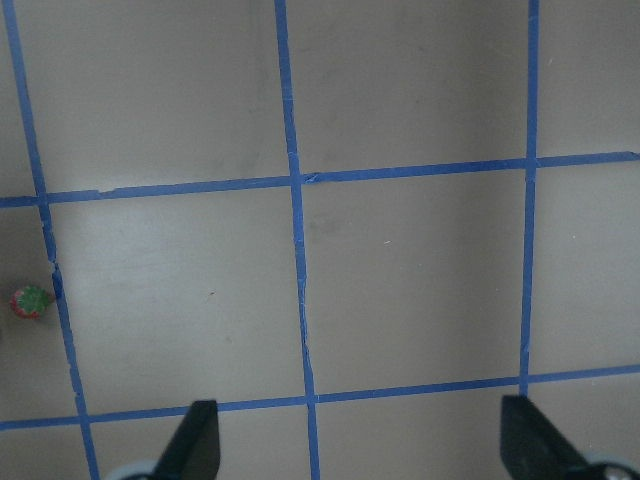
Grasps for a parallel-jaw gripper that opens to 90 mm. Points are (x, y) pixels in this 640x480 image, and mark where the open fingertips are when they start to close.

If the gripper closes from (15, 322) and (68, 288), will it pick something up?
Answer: Yes

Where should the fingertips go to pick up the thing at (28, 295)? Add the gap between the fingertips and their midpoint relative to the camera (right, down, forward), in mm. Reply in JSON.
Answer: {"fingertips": [[19, 276], [52, 317]], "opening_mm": 51, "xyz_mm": [-281, 55, 457]}

